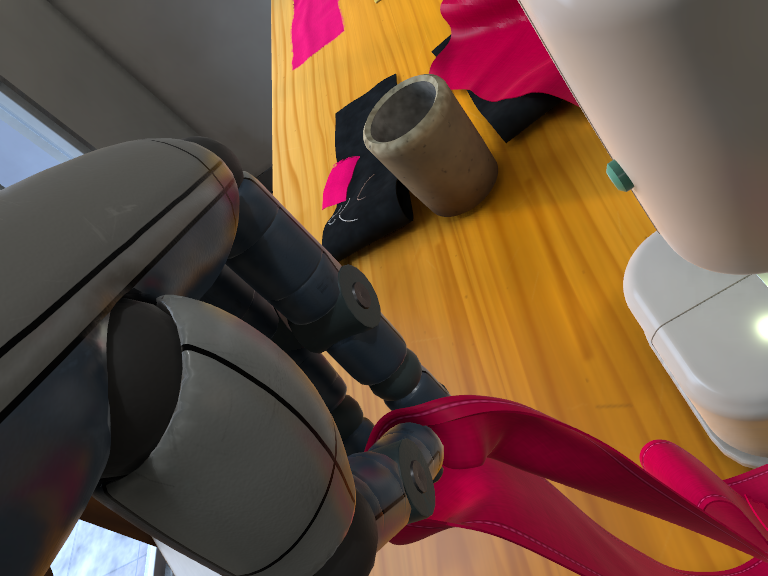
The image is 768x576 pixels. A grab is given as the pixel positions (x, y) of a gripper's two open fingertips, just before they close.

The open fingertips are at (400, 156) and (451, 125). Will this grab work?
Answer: No

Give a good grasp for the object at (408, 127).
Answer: [[378, 176], [470, 97]]

